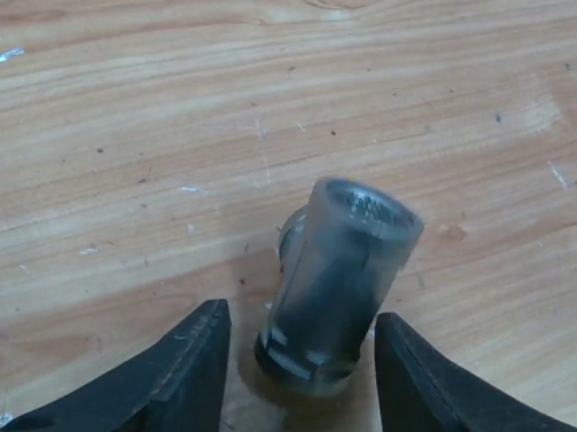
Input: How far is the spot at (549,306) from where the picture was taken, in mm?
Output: About 176 mm
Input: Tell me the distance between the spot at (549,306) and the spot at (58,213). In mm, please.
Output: About 147 mm
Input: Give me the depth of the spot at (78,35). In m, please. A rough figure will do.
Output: About 0.18 m
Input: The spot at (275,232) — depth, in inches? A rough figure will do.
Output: About 7 in
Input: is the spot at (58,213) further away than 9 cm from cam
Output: Yes
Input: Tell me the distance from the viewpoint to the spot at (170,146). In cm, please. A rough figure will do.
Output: About 17 cm
